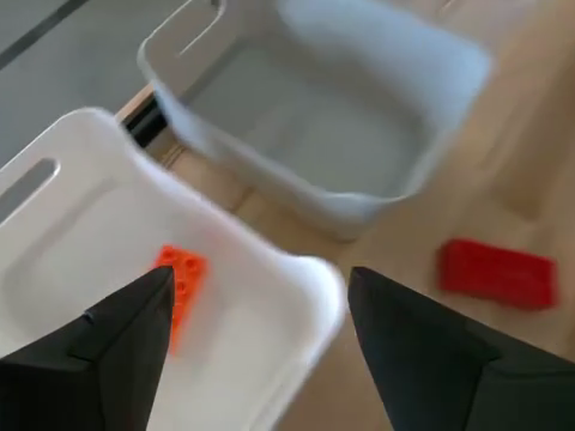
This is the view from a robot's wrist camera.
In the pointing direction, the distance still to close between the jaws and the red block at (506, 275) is 12.0 cm.
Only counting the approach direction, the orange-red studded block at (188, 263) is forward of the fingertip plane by 13.1 cm.
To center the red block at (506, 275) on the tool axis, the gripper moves 16.2 cm to the right and 6.1 cm down.
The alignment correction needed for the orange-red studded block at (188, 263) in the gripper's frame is 3.9 cm to the left and 5.9 cm down.
